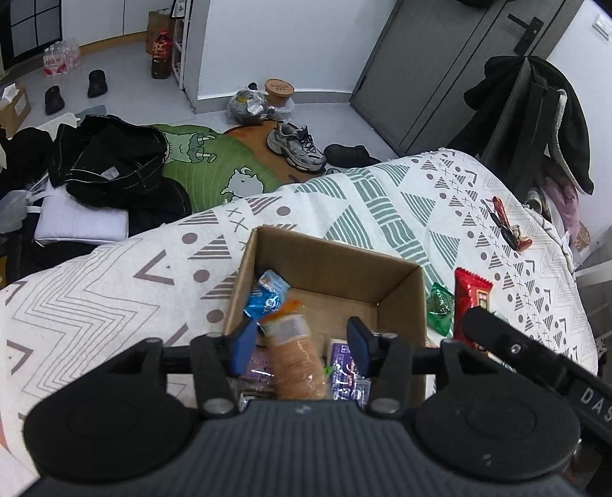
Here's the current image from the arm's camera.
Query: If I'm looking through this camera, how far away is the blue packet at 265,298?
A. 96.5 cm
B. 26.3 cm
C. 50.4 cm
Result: B
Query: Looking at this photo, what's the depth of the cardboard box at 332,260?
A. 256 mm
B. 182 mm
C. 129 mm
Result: A
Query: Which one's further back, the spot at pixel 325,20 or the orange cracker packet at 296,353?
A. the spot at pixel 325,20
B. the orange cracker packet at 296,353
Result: A
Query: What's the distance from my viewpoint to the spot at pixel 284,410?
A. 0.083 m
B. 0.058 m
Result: B
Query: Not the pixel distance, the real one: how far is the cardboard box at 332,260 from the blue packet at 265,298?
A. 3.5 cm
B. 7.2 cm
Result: B
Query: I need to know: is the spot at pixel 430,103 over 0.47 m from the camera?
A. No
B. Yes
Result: B
